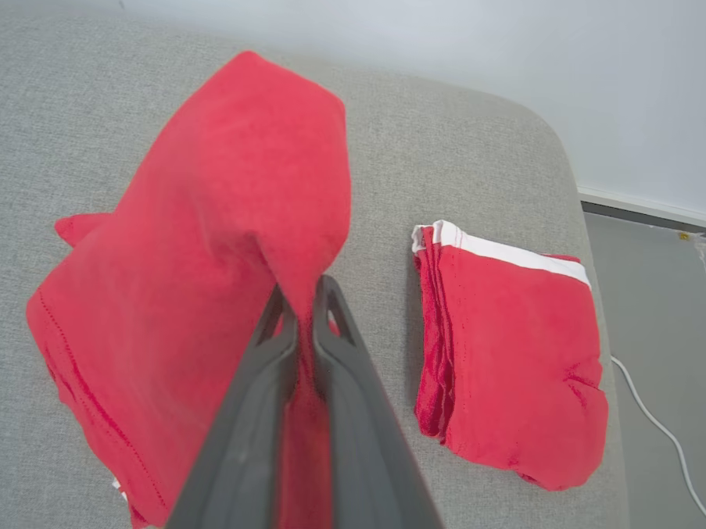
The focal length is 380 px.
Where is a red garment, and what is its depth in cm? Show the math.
Position in the image: (510, 402)
Endpoints: (510, 246), (512, 469)
Size in the image = sqrt((512 - 510)^2 + (469 - 246)^2) = 223 px
Actual size: about 14.9 cm
Distance = focal length * actual size / size in the image = 380 * 14.9 / 223 = 25.4 cm
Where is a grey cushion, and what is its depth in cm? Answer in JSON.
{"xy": [0, 100], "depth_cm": 27.4}
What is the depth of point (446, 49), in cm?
47.5
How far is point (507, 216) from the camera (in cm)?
33.5
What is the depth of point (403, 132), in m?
0.341
